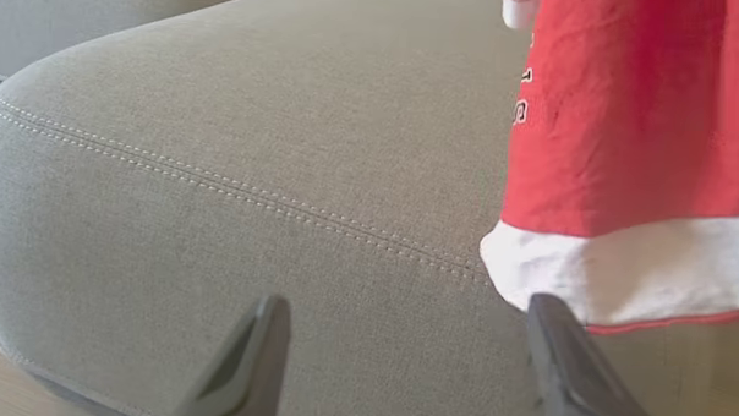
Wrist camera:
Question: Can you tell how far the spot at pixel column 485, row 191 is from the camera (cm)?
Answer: around 37.6 cm

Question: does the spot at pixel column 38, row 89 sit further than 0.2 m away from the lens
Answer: yes

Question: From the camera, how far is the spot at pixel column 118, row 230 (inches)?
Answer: around 16.3 in

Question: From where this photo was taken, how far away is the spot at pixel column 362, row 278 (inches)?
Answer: around 14.2 in

